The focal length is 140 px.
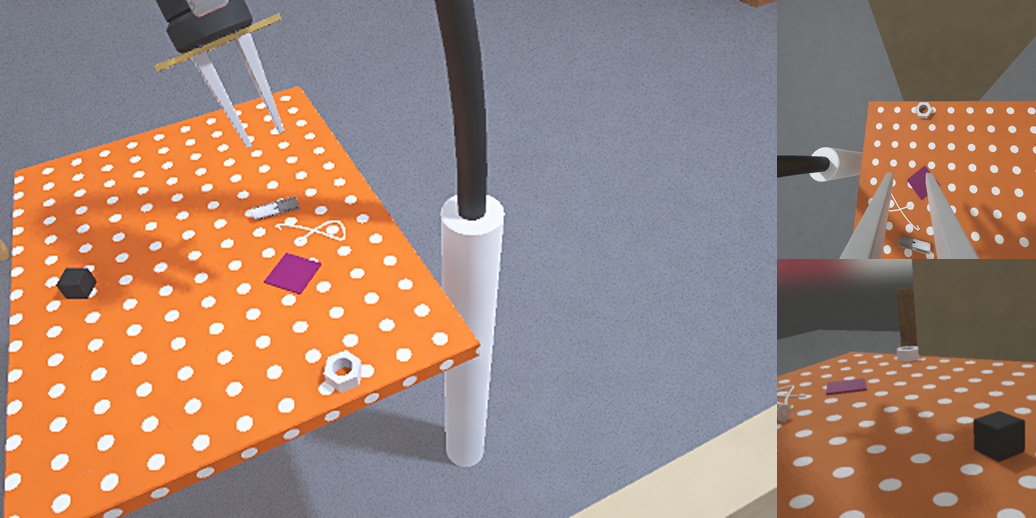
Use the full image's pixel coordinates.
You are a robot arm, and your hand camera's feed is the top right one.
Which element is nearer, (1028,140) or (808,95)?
(1028,140)

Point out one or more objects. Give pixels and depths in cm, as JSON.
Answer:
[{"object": "tile", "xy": [920, 182], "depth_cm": 35.5}, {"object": "nut", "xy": [923, 106], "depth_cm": 39.0}, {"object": "battery", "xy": [914, 245], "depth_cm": 31.3}]

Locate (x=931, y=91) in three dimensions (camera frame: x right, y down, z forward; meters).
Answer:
(0.166, -0.252, 0.961)

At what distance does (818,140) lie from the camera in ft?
4.098

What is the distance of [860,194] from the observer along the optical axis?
0.371 meters

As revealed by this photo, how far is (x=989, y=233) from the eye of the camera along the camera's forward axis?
1.040 feet

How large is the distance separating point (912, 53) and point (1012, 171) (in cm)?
56.7

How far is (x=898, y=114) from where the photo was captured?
0.406m

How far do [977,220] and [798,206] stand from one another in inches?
53.92

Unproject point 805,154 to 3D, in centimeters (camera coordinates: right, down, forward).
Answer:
(-87.3, 21.3, 123.6)

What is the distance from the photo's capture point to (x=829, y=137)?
1.240 meters

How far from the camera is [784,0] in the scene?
171.0 centimetres

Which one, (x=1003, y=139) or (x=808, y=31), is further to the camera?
(x=808, y=31)

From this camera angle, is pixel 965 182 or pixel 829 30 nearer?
pixel 965 182

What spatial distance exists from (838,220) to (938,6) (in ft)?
4.537

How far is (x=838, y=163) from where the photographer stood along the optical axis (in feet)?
1.240

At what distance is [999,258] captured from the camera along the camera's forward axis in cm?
30.5

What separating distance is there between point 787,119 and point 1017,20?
172.1 centimetres
